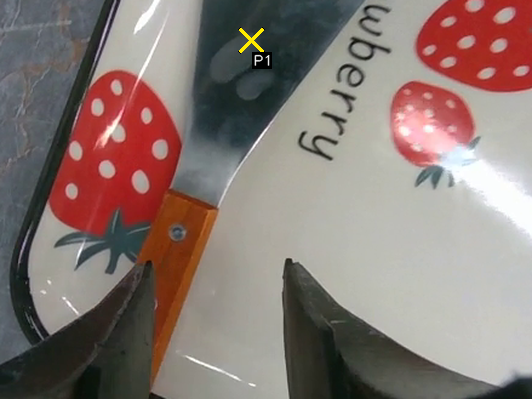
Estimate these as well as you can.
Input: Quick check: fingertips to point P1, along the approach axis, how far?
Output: 0.114 m.
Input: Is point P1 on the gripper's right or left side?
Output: Right.
